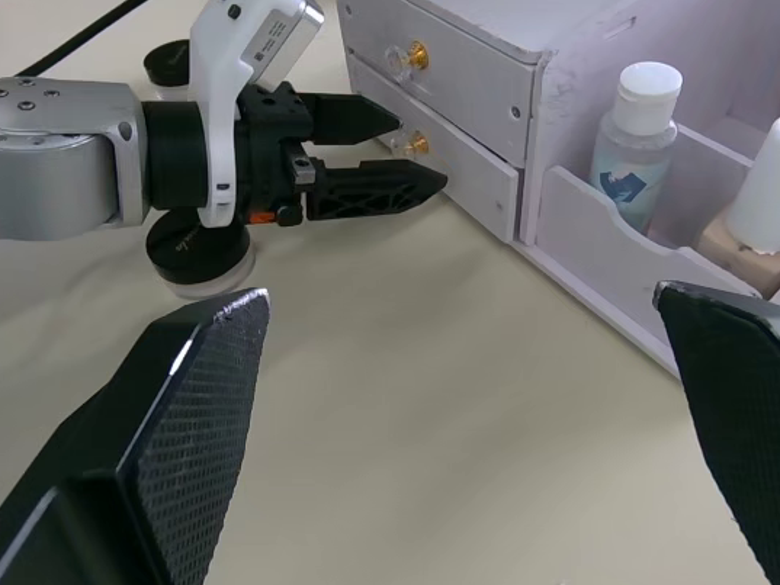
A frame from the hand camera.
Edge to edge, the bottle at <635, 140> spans 3.1 cm.
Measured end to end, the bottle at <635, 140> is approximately 6.1 cm.
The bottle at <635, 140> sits 22.1 cm from the camera.
